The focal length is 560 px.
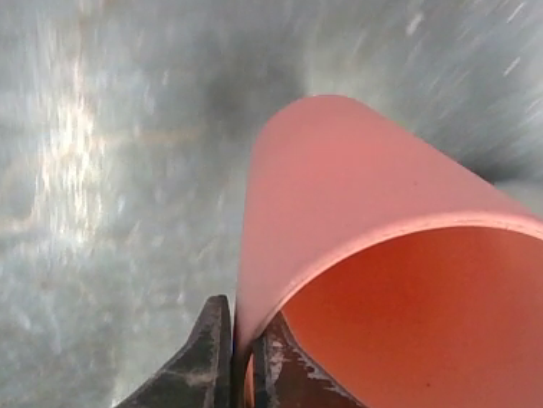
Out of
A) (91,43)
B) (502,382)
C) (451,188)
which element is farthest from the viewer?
(91,43)

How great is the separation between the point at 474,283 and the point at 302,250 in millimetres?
78

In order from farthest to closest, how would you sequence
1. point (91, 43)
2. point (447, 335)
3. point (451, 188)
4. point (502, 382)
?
point (91, 43) > point (447, 335) > point (502, 382) > point (451, 188)

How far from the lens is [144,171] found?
0.950 feet

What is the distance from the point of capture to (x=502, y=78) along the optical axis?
1.005 ft

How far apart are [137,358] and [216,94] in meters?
0.159

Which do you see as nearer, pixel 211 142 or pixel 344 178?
pixel 344 178

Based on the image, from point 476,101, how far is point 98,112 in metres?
0.198

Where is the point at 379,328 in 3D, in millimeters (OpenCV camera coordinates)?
(36, 41, 186)

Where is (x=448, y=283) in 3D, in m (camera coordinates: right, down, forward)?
(0.057, 0.026, 0.180)

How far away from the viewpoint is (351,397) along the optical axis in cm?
8.3

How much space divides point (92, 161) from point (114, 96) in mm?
35

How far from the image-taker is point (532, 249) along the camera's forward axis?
14.4 cm

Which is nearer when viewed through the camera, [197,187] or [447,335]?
[447,335]

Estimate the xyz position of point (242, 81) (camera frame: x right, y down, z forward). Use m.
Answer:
(-0.015, -0.061, 0.284)

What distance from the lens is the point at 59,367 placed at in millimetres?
316

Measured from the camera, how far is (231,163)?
0.971 feet

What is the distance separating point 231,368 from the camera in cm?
9.5

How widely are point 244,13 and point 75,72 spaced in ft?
0.283

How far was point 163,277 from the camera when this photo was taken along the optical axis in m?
0.309

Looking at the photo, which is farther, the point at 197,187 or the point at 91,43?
the point at 197,187

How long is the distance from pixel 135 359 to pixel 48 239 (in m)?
0.088

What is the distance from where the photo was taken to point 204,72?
28.0cm
